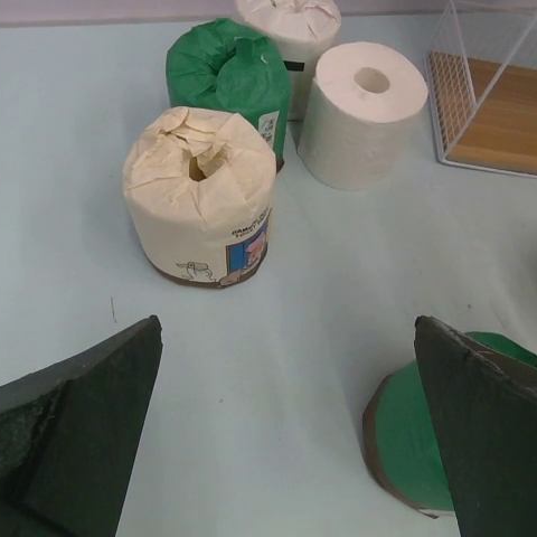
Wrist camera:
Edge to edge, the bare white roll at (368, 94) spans 3.9 in.
